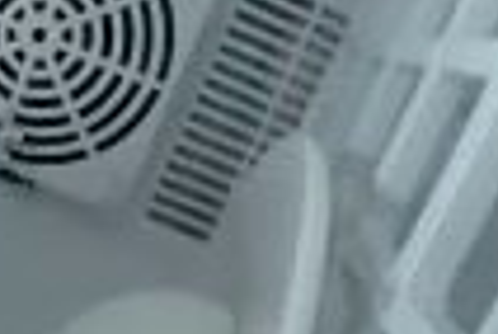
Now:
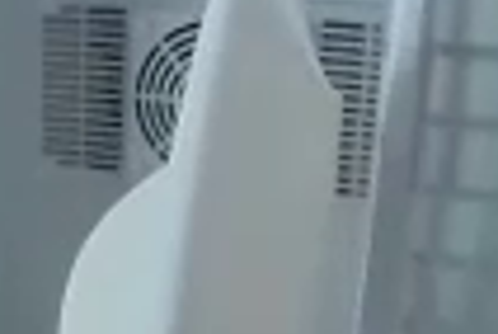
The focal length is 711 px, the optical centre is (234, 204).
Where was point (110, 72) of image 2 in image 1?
out of view
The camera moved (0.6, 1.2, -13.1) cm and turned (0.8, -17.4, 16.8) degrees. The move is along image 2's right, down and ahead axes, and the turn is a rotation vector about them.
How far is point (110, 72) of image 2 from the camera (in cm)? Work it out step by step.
Match in image 1: out of view, so can't triangulate
Depth by eye ≈ 36.6 cm
